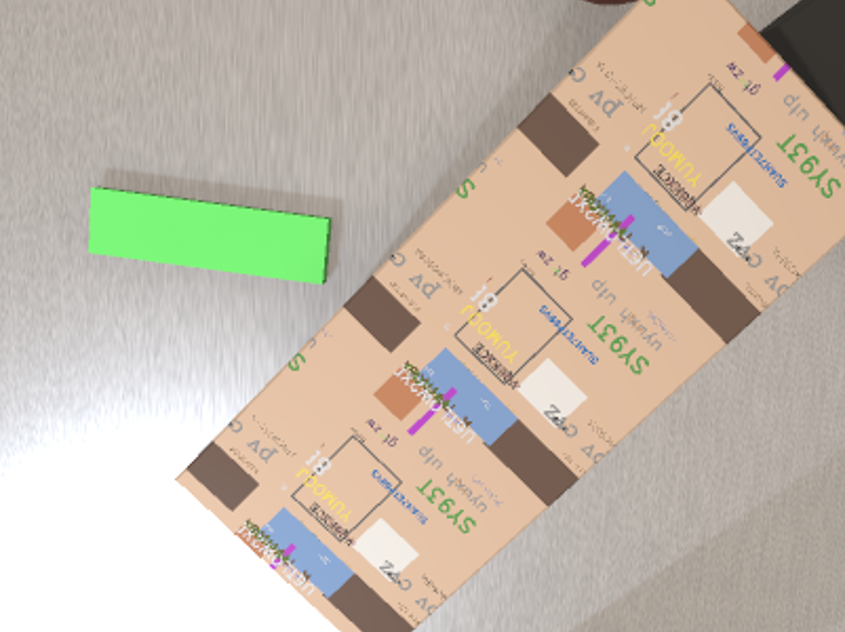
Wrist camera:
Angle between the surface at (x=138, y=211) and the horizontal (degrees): 0°
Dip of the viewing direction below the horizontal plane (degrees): 79°
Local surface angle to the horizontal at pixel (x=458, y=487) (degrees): 0°
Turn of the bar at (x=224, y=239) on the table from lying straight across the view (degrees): 7°
